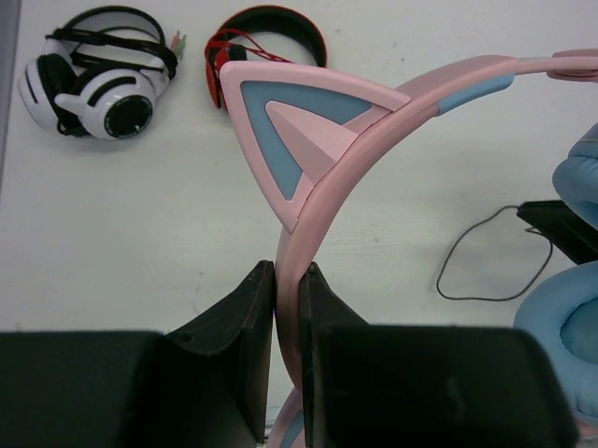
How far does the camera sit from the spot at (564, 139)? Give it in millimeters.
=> 551
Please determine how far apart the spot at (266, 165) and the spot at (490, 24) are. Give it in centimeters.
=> 63.4
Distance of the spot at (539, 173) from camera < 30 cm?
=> No
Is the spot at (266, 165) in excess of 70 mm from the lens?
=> Yes
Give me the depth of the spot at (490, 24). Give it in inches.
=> 22.7
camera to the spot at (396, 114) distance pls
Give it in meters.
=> 0.108
